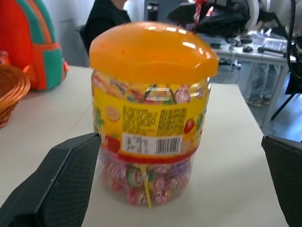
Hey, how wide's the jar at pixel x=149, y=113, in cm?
Close to 12.5 cm.

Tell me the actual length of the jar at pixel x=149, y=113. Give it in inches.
8.5 in or so.

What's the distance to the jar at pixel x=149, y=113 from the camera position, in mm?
231 mm, roughly.

